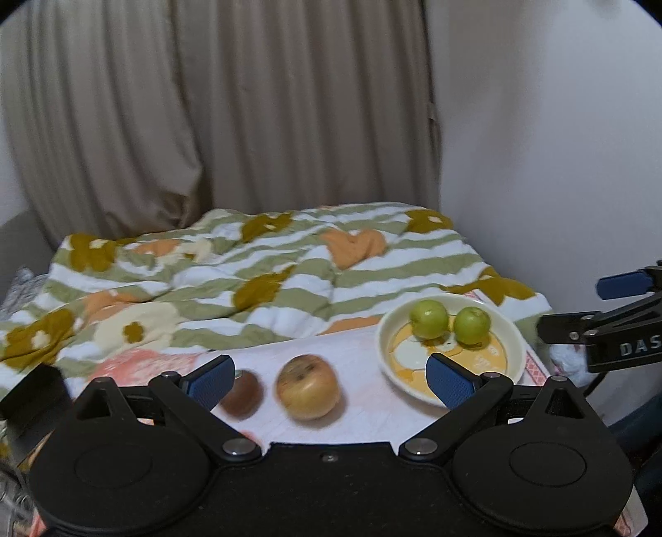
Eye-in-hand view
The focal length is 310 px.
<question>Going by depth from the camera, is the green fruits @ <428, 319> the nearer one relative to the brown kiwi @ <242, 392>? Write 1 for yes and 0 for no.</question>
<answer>0</answer>
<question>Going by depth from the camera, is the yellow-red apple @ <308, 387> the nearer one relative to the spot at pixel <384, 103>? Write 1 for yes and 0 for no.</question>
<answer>1</answer>
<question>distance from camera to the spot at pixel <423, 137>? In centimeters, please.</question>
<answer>128.7 cm.</answer>
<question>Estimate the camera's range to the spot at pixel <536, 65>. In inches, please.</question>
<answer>21.9 in.</answer>
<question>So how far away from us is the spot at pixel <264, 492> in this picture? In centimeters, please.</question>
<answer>4.8 cm.</answer>
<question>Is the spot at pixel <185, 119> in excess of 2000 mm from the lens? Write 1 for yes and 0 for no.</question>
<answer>0</answer>
